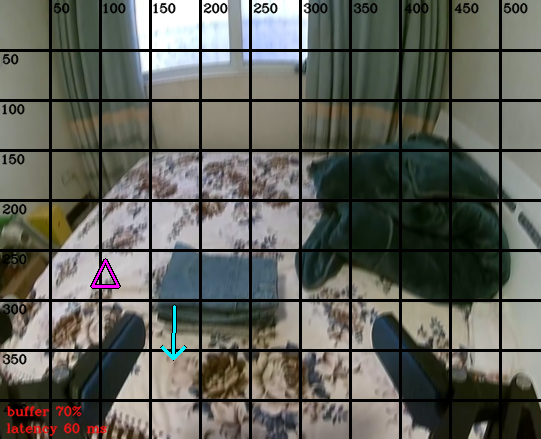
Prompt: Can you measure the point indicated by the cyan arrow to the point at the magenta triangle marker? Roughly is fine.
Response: About 0.49 m.

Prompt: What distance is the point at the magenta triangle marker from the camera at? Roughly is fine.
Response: About 0.93 m.

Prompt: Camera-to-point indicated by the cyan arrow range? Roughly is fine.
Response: About 0.69 m.

